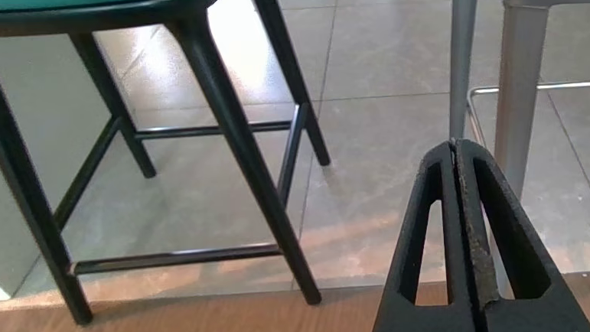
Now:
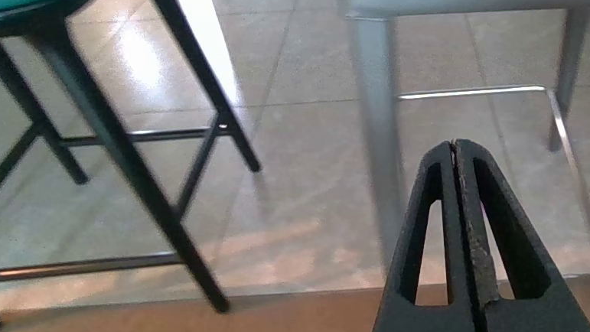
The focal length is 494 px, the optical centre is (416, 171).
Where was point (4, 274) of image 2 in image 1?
[103, 264]
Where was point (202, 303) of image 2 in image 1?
[292, 295]
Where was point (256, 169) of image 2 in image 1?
[326, 163]
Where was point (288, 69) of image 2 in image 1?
[341, 65]
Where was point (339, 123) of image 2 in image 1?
[401, 118]
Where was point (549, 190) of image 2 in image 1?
out of view
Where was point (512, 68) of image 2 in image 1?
[566, 64]
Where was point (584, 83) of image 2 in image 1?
out of view
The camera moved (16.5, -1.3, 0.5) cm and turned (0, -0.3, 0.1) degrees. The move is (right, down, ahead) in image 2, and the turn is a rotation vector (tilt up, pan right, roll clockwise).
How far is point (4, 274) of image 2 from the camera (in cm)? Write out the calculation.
In image 1: (103, 264)
Lens distortion: too large to triangulate
Estimated depth ≈ 77.2 cm
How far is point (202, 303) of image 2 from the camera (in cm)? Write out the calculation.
In image 1: (292, 295)
Lens distortion: small
With the camera's turn undone = (292, 295) rotated by (0, 0.3, -0.1) degrees = (295, 295)
Parallax in x = 295 - 202 = 93 px
Pixels from centre = 295 - 416 = -121 px
Depth = (focal length × move right - pixels from centre × move ahead) / parallax = (494 × 16.5 - (-121) × 0.5) / 93 = (8151 - (-60.5)) / 93 = 8211.5 / 93 = 88.3 cm
